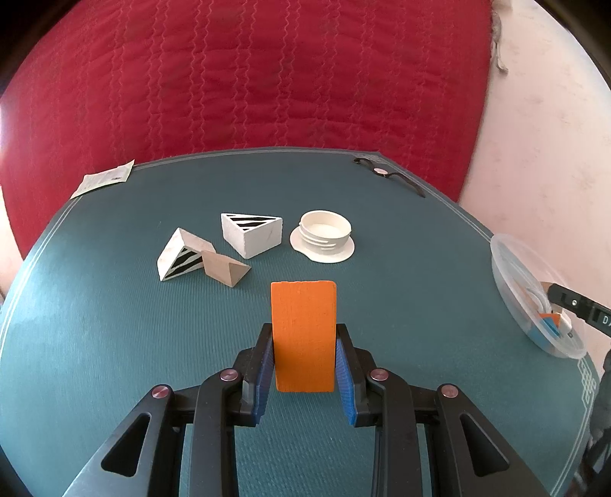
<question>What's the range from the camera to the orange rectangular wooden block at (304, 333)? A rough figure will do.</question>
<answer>10 centimetres.</answer>
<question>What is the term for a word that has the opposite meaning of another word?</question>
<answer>An antonym</answer>
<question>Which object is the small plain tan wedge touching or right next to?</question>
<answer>A white block with black stripes</answer>
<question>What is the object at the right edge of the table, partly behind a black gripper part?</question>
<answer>A clear plastic bowl</answer>
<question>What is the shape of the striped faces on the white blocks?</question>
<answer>The striped faces are triangular.</answer>
